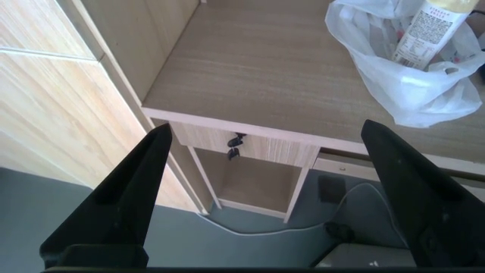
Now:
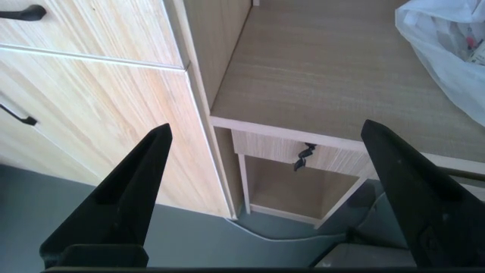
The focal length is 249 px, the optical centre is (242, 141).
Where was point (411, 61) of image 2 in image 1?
[343, 54]
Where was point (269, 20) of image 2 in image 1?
[214, 16]
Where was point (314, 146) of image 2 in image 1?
[242, 135]
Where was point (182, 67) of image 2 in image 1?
[94, 59]
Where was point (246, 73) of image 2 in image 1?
[183, 66]
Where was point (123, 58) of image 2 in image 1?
[41, 51]
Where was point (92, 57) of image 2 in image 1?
[13, 49]
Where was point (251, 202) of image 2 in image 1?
[218, 196]
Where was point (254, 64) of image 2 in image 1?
[192, 58]
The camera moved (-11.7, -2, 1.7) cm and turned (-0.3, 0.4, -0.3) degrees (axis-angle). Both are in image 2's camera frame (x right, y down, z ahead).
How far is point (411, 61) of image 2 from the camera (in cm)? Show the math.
Match in image 1: (343, 54)
Lens distortion: small
With the camera's turn undone = (343, 54) rotated by (0.3, -0.4, 0.3) degrees = (342, 53)
Parallax in x = 342 − 411 = -69 px
Pixels from centre = 342 − 242 = 100 px
Depth = (focal length × move right − pixels from centre × move ahead) ÷ parallax = (249 × (-11.7) − 100 × 1.7) ÷ (-69) = (-2913.3 − 170) ÷ (-69) = -3083.3 ÷ (-69) = 44.7 cm
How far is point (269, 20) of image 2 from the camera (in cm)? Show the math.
Match in image 1: (214, 16)
Lens distortion: small
With the camera's turn undone = (214, 16) rotated by (0.3, -0.4, 0.3) degrees = (213, 14)
Parallax in x = 213 − 269 = -56 px
Pixels from centre = 213 − 242 = -29 px
Depth = (focal length × move right − pixels from centre × move ahead) ÷ parallax = (249 × (-11.7) − (-29) × 1.7) ÷ (-56) = (-2913.3 − (-49.3)) ÷ (-56) = -2864 ÷ (-56) = 51.1 cm
